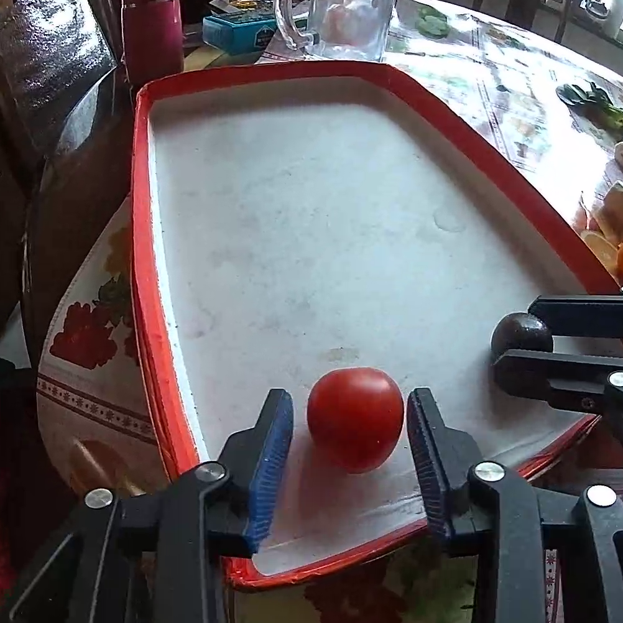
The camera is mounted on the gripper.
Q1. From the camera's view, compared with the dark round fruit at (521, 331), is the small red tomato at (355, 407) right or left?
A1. left

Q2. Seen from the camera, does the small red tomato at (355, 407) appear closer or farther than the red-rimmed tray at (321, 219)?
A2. closer

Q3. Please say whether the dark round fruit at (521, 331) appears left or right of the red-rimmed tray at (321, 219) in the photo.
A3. right

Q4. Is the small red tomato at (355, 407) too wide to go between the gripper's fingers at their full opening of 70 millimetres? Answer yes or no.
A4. no

